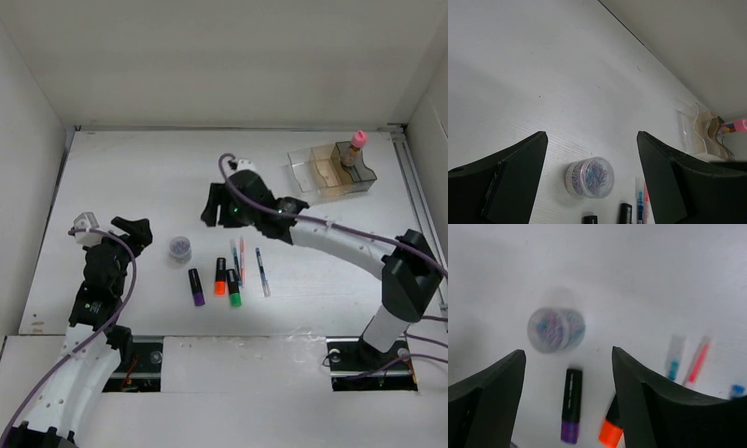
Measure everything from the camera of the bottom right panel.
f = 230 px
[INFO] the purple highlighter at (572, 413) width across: 1.0 inches
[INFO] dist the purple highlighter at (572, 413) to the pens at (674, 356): 6.1 inches
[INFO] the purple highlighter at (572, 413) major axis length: 4.2 inches
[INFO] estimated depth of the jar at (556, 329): 11.1 inches
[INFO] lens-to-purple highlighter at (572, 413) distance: 12.4 inches
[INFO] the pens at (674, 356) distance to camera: 10.3 inches
